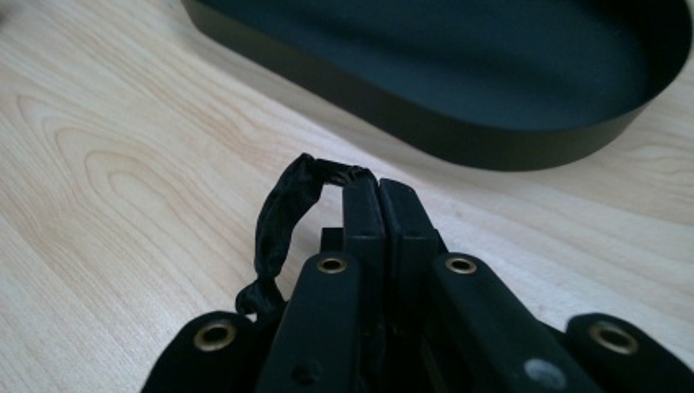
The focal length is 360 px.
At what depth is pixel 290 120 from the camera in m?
0.184

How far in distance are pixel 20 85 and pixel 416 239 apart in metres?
0.267

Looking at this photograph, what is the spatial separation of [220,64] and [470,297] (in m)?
0.200

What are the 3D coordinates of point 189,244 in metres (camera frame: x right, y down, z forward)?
(-0.069, 0.021, 0.155)

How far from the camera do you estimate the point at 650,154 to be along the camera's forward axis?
157mm

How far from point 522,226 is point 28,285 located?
0.697 ft

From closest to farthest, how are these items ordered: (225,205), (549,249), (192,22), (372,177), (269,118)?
(372,177) < (549,249) < (225,205) < (269,118) < (192,22)

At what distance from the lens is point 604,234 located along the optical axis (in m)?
0.143

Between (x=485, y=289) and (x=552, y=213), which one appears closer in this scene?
(x=485, y=289)

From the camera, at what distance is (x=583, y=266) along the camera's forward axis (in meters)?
0.138

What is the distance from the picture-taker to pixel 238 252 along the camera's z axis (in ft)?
0.499

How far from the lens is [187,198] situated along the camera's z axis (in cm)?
16.7

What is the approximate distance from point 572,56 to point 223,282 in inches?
8.06

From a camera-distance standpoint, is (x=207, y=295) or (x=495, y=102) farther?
(x=495, y=102)

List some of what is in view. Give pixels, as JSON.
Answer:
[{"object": "black fabric band", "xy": [282, 216]}]

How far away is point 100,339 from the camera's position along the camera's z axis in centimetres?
13.9

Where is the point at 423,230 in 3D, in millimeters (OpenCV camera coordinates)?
(18, 8, 82)

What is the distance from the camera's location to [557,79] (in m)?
0.179
